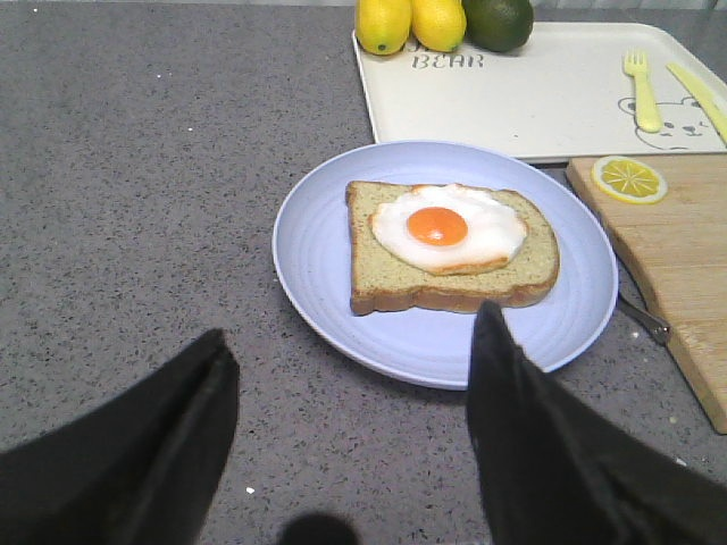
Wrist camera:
- depth of point 150,241
Roughly is fine.
- 40cm
- Who is nearer to the camera, point 645,337 or point 198,388?
- point 198,388
- Between point 145,351 and point 353,161, which is further from where the shot was taken?
- point 353,161
- Give me the direct distance from point 33,443 to point 353,161. Roughly is fine.
- 37cm
- depth of point 33,443
Roughly is fine.
- 7cm
